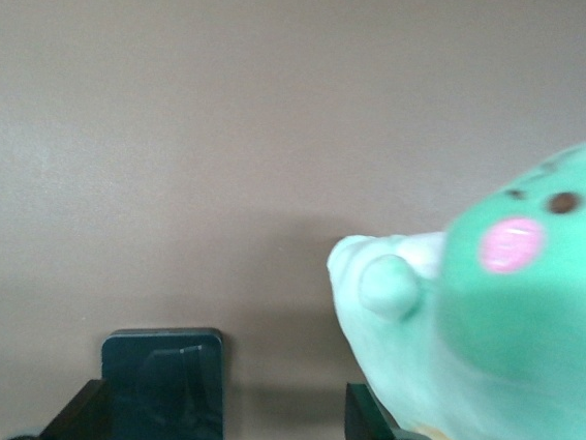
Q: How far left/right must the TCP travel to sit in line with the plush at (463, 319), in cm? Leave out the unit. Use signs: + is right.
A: 7.6
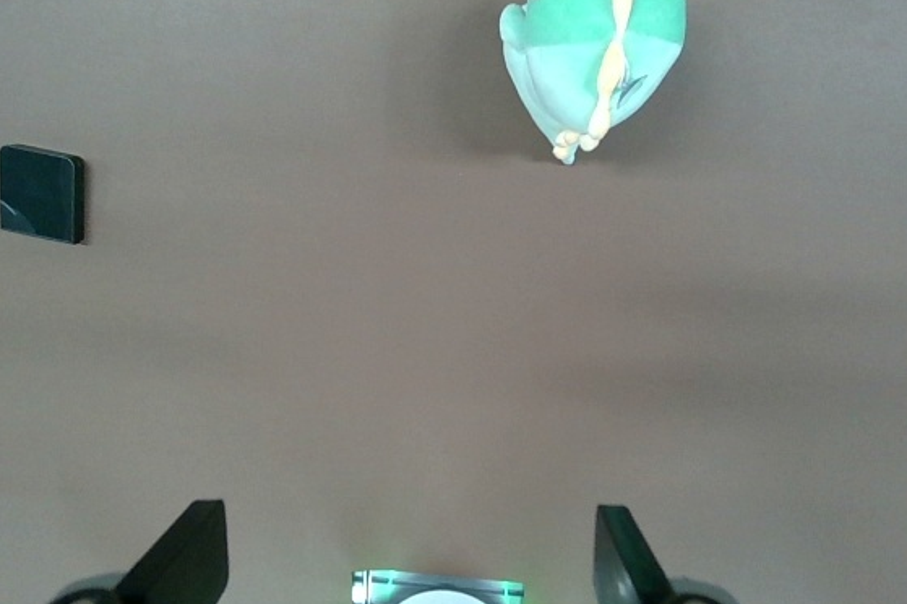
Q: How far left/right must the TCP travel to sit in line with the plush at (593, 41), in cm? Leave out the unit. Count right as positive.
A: 9.4
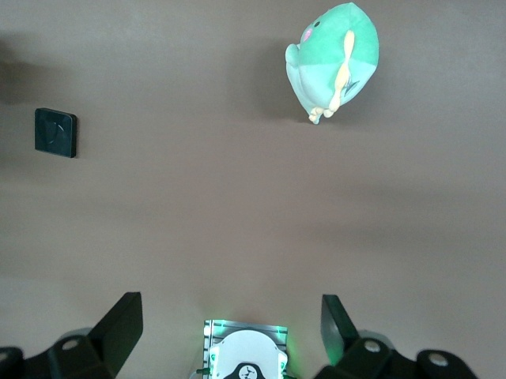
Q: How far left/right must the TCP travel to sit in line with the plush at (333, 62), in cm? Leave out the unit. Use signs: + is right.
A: 10.9
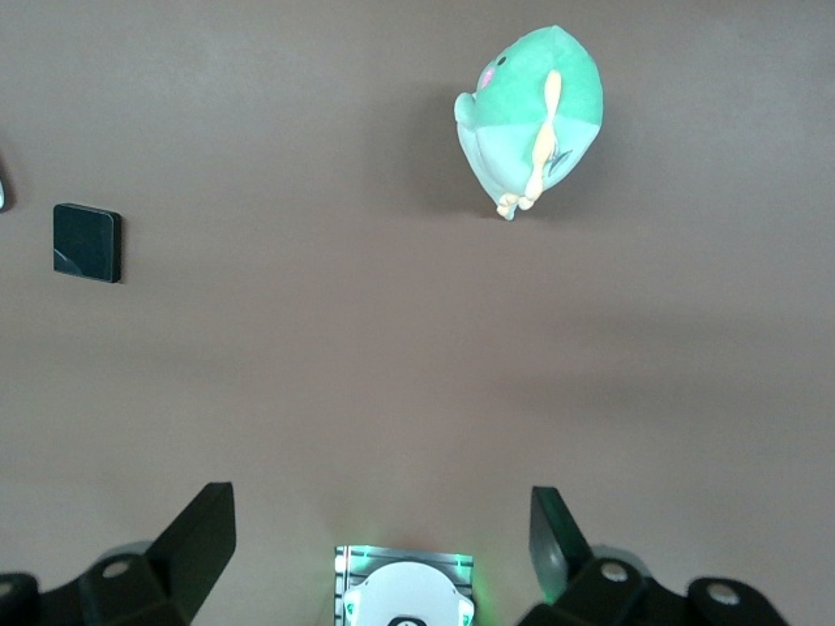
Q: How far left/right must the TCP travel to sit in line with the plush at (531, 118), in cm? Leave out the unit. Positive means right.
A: 9.7
